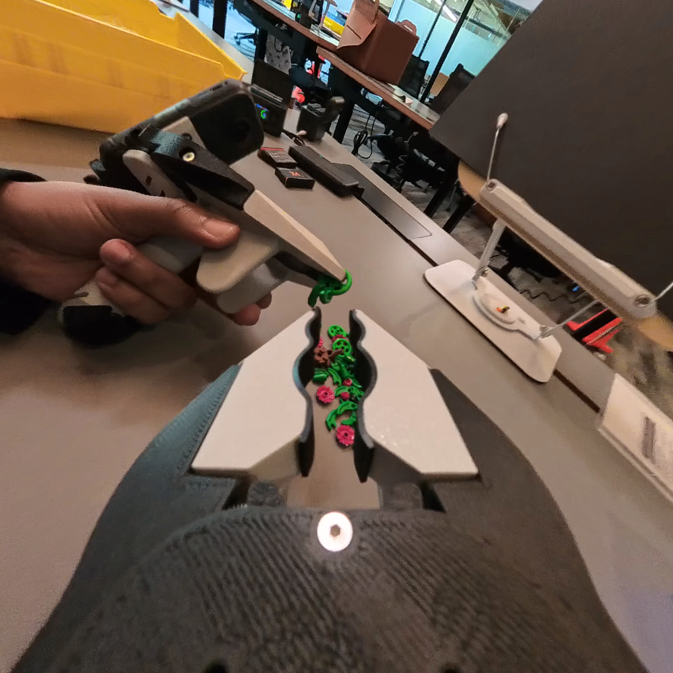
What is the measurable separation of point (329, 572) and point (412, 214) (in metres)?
0.645

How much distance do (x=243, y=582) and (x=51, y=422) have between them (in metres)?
0.174

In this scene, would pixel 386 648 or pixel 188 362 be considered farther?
pixel 188 362

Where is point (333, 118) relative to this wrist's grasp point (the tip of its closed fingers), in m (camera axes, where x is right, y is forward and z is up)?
(-0.007, 0.470, 0.467)

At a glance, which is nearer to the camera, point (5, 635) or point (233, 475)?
point (233, 475)

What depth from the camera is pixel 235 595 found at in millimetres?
43

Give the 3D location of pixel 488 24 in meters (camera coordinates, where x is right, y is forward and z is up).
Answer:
(2.412, 4.493, 4.962)

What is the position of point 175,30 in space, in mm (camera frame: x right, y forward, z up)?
(-252, 440, 478)

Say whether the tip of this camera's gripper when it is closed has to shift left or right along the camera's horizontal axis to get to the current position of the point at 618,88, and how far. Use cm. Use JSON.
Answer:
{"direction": "right", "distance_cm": 28.6}

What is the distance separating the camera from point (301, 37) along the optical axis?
1.893 meters

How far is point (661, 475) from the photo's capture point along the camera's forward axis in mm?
347

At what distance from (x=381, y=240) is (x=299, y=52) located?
2335mm

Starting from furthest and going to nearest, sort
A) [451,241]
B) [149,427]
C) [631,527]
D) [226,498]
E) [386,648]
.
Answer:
[451,241] → [631,527] → [149,427] → [226,498] → [386,648]

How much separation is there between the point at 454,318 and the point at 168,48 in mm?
457

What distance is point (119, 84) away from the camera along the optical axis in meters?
0.308

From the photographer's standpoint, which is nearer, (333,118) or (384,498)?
(384,498)

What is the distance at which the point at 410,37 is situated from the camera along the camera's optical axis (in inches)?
70.37

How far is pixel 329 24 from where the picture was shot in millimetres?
3797

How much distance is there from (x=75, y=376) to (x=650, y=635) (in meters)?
0.438

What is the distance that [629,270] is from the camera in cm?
27.4

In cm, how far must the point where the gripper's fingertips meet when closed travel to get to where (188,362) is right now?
12.0

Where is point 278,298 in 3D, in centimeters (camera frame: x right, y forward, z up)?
(-5.8, 27.8, 3.7)

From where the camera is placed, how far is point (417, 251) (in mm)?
489

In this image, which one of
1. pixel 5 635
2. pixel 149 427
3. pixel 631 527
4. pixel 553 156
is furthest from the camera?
pixel 553 156

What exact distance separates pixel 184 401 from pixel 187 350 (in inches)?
1.61

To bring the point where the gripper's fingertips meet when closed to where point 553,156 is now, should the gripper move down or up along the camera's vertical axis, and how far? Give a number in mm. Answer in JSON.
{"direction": "up", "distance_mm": 184}

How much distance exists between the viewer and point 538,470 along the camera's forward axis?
0.889ft
